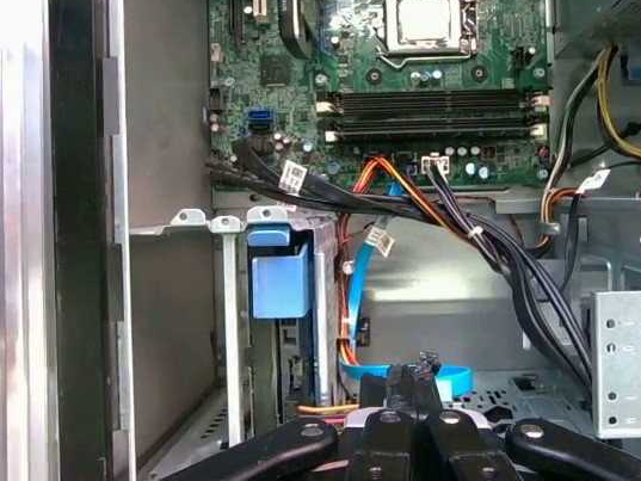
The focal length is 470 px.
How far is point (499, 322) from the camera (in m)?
0.359
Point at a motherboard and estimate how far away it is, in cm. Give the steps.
Location: (375, 30)
Edges: (210, 48), (546, 48)
Size in the image = 546 - 210 = 336 px
Real size: about 24.4 cm
Depth = focal length * real size / size in the image = 470 * 24.4 / 336 = 34.1 cm
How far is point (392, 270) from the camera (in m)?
0.360
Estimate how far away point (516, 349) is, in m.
0.359
